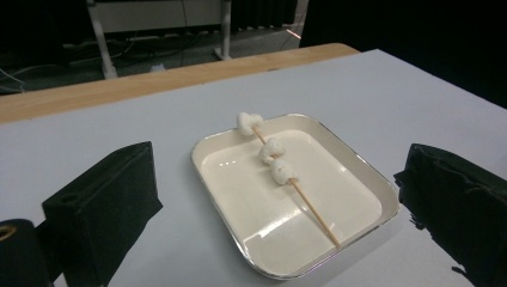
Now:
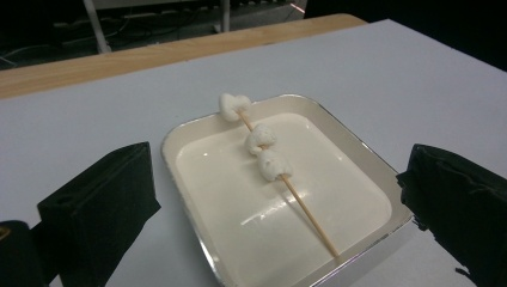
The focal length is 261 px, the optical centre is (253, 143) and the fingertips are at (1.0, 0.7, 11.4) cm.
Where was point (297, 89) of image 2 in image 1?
[300, 109]
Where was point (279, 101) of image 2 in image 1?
[285, 119]
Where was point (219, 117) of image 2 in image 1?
[236, 132]
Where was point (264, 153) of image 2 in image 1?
[276, 161]
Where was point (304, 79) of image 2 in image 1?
[306, 101]
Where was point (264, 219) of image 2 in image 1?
[277, 215]
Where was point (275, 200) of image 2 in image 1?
[286, 200]
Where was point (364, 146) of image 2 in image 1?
[358, 157]
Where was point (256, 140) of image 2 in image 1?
[269, 151]
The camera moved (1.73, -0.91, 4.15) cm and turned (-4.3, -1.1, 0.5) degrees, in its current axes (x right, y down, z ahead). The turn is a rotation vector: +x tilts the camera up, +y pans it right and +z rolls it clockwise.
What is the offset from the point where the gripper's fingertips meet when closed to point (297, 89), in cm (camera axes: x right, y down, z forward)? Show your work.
In image 1: (300, 109)
Lens distortion: small
With the camera's turn undone = (300, 109) rotated by (4.3, 1.1, -0.5) degrees = (305, 88)
Disparity in x = 305 - 297 = 8 px, too small to triangulate
Depth: about 29.8 cm
Right of the camera = (x - centre x) * depth / focal length = (297 - 253) * 29.8 / 261 = 5.0 cm
Down from the camera = (y - centre y) * depth / focal length = (89 - 143) * 29.8 / 261 = -6.2 cm
From the fingertips = (right, down, depth) - fingertips = (5.0, -6.2, 29.8) - (1.0, 0.7, 11.4) = (4.0, -6.9, 18.4) cm
Between the fingers? no
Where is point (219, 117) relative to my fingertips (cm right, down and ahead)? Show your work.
In image 1: (236, 132)
Lens distortion: small
With the camera's turn undone = (236, 132) rotated by (4.3, 1.1, -0.5) degrees = (241, 112)
Disparity in x = 241 - 219 = 22 px
Pixels from centre = 241 - 253 = -12 px
Depth = (focal length * move right - pixels from centre * move ahead) / disparity = (261 * 1.73 - (-12) * 4.15) / 22 = (451.53 - (-49.8)) / 22 = 501.33 / 22 = 22.8 cm
Right of the camera = (x - centre x) * depth / focal length = (219 - 253) * 22.8 / 261 = -3.0 cm
Down from the camera = (y - centre y) * depth / focal length = (117 - 143) * 22.8 / 261 = -2.3 cm
From the fingertips = (right, down, depth) - fingertips = (-3.0, -2.3, 22.8) - (1.0, 0.7, 11.4) = (-4.0, -3.0, 11.4) cm
Between the fingers? no
